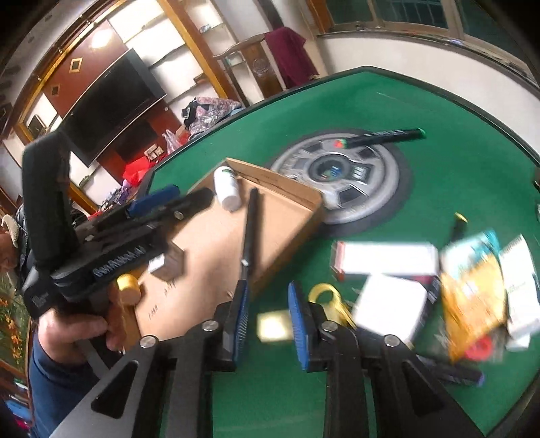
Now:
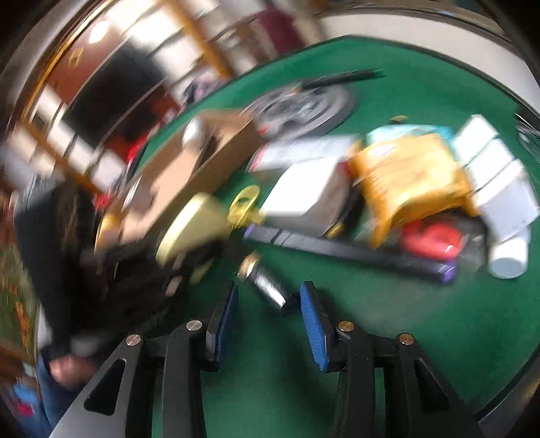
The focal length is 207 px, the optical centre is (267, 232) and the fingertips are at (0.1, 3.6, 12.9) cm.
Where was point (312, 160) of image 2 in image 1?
[402, 278]
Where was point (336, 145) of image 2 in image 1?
[419, 257]
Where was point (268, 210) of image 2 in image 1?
[359, 323]
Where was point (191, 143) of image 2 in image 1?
[225, 201]
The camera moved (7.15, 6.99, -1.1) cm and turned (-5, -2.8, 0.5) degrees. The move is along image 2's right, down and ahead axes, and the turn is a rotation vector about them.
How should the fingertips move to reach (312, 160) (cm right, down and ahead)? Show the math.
Match in image 1: (402, 278)
Lens distortion: too large to triangulate
Depth by eye ≈ 13.9 cm
Right of the camera ≈ 3.1 cm
Down from the camera ≈ -5.1 cm
Offset = (right, down, depth) - fingertips = (3.1, -5.1, 13.9) - (0.1, 3.6, 12.9) = (3.0, -8.7, 1.0) cm
Is that point where the fingertips would close? no
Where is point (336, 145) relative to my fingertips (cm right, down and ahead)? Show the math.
Match in image 1: (419, 257)
Lens distortion: too large to triangulate
Depth by eye ≈ 13.4 cm
Right of the camera ≈ 5.0 cm
Down from the camera ≈ -6.3 cm
Offset = (right, down, depth) - fingertips = (5.0, -6.3, 13.4) - (0.1, 3.6, 12.9) = (4.9, -9.9, 0.5) cm
Is that point where the fingertips would close? no
